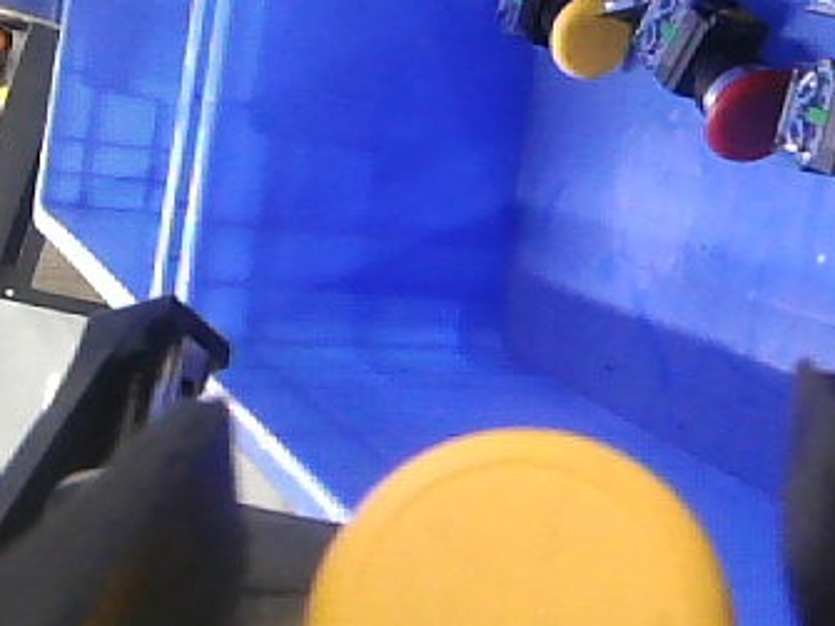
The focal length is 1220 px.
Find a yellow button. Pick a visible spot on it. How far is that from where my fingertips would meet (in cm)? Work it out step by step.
Where the fingertips would meet: at (510, 474), depth ≈ 11.7 cm
Yellow button: at (524, 604), depth ≈ 10.3 cm
Forward = object depth - fingertip depth = 10.3 - 11.7 = -1.4 cm
Right of the fingertips ≈ 0.1 cm
Down from the fingertips ≈ 0.7 cm
Total distance = √(forward² + right² + down²) = √((-1.4)² + 0.1² + 0.7²) = 1.6 cm
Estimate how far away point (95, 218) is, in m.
0.82
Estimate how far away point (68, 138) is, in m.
0.86
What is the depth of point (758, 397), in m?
0.41
